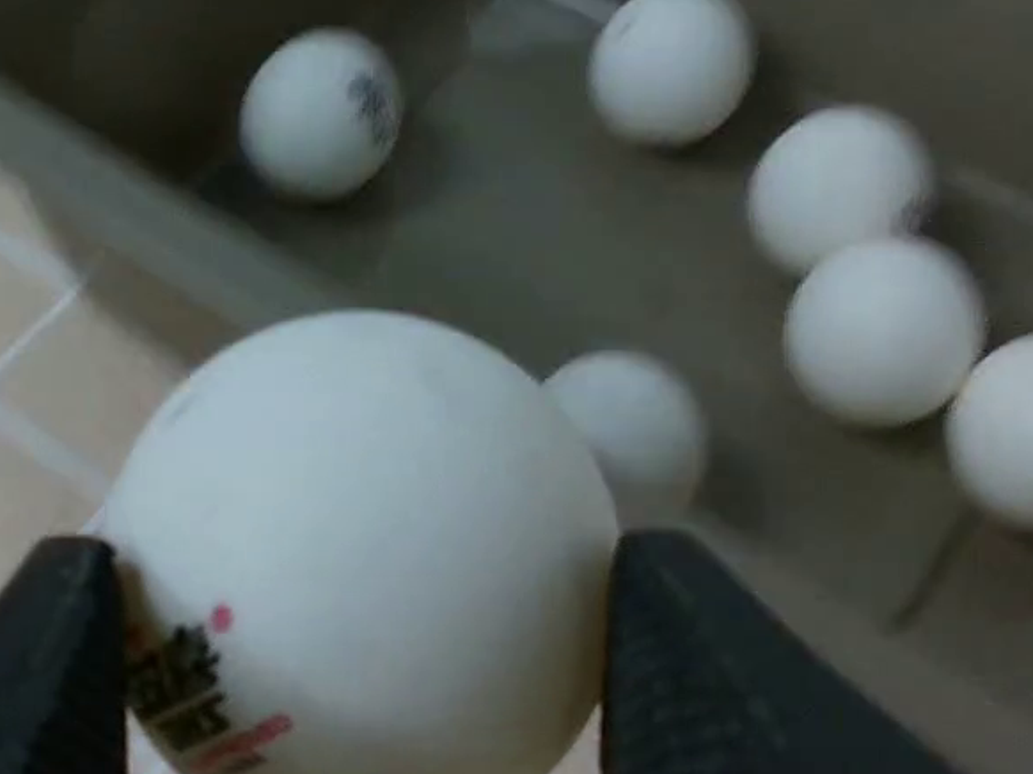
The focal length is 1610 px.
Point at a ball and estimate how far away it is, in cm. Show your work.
Location: (886, 311)
Edges: (884, 240), (884, 426)
Apparent size = 426 − 240 = 186 px
Real size ≈ 4.1 cm
Depth = focal length × real size ÷ apparent size = 1610 × 4.1 ÷ 186 = 35.5 cm
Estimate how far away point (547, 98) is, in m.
0.443
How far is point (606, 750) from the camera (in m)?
0.116
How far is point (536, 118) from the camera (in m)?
0.439
